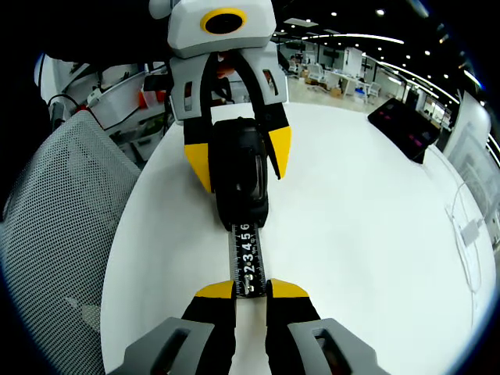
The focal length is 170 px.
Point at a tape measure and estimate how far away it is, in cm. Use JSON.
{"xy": [247, 265], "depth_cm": 12.4}
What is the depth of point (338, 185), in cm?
20.1
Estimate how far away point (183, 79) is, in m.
0.107
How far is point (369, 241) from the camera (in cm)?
14.4
